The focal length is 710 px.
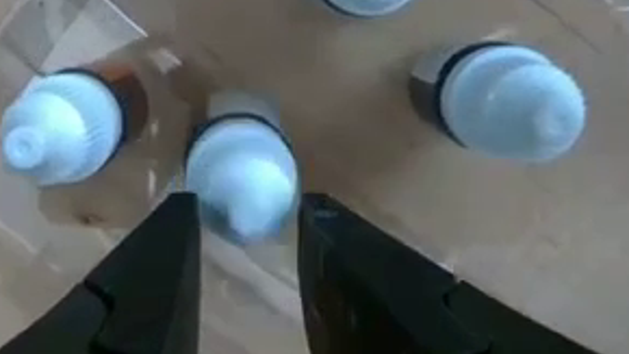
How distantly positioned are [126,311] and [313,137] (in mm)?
84

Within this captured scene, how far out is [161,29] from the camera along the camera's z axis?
0.140 meters

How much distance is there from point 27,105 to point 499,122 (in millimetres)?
68

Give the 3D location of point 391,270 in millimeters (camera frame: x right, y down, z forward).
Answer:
(8, 10, 82)

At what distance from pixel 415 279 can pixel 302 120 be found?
2.84 inches

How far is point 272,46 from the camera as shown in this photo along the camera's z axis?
0.467 feet

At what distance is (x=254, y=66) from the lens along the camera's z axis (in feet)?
0.470

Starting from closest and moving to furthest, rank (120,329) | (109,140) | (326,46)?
(120,329) → (109,140) → (326,46)

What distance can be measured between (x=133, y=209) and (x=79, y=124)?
0.054 m

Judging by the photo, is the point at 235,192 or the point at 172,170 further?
the point at 172,170

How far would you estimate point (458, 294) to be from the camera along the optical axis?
7.7 cm

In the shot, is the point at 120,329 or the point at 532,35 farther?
the point at 532,35

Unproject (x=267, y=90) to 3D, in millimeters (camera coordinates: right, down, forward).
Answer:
(-10, -18, 145)

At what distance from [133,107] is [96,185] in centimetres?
2.7

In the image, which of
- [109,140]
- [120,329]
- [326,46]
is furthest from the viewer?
[326,46]

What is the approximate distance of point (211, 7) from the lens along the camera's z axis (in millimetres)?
139

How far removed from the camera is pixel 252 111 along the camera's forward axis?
145mm

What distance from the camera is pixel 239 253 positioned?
15.3 centimetres

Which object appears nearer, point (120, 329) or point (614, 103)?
point (120, 329)

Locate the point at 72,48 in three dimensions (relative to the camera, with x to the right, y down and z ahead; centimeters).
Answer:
(-5.0, -2.6, 13.9)

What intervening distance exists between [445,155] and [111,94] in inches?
2.83

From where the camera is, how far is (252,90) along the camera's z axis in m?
0.144

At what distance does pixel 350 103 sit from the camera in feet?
0.481
